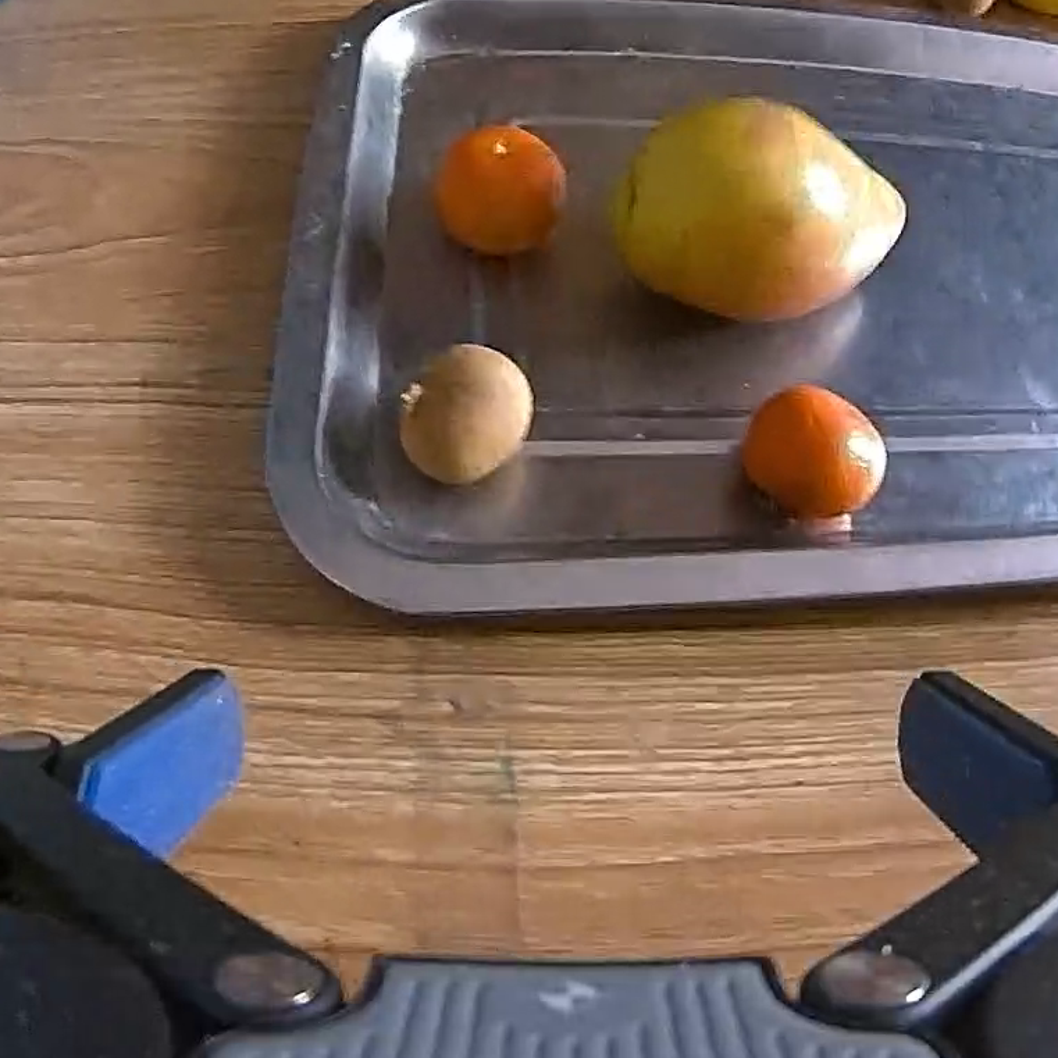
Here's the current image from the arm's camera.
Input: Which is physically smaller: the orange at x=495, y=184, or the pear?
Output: orange
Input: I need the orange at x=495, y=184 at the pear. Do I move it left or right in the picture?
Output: right
